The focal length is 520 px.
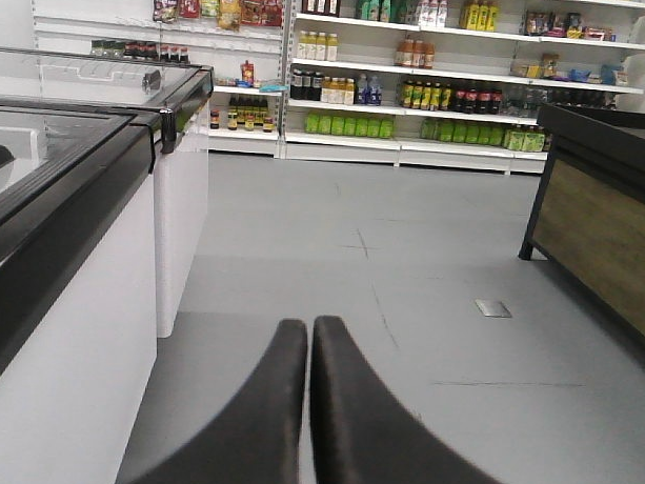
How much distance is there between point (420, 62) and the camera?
12.727 ft

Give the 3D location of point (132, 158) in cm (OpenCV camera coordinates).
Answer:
(-26.8, -11.8, 72.4)

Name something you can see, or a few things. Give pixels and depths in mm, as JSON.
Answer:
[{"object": "white chest freezer", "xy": [84, 329], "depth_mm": 604}, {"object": "dark stand", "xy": [604, 225], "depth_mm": 1997}, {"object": "grey floor", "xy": [409, 298], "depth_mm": 2095}]

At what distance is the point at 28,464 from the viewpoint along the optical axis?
1.563 ft

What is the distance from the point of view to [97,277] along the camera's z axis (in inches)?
25.02

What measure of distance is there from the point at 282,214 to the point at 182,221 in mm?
1606

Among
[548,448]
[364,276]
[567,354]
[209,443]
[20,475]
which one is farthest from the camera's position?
[364,276]

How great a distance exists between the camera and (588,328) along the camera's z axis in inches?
79.47

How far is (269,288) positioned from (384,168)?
2.091 metres

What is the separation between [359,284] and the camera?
2.156 metres

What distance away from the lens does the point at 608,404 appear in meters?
1.615

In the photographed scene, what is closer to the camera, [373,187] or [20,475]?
[20,475]

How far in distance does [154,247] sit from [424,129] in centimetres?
345.7

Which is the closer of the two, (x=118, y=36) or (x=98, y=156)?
(x=98, y=156)

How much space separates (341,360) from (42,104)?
99.4 cm

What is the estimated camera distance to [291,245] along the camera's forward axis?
244.6 cm

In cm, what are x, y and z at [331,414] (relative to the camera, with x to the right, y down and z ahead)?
(0.1, 2.5, 7.8)

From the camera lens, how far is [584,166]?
6.961 ft
